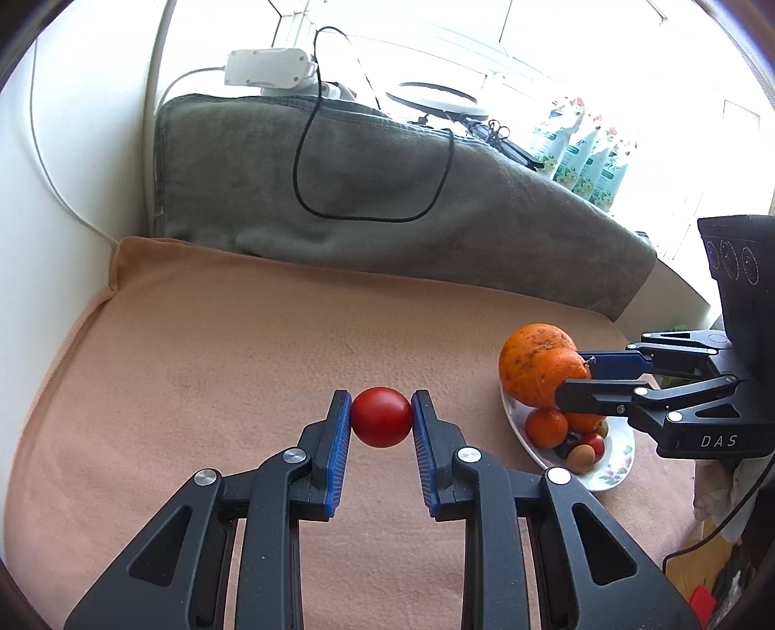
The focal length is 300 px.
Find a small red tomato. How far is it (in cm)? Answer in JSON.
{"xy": [381, 423], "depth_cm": 10.8}
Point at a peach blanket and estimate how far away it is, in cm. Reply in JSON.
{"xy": [242, 364], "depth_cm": 22.8}
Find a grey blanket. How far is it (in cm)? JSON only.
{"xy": [388, 194], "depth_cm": 29.8}
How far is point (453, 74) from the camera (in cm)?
77.9
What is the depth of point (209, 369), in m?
0.213
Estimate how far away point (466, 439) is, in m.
0.226
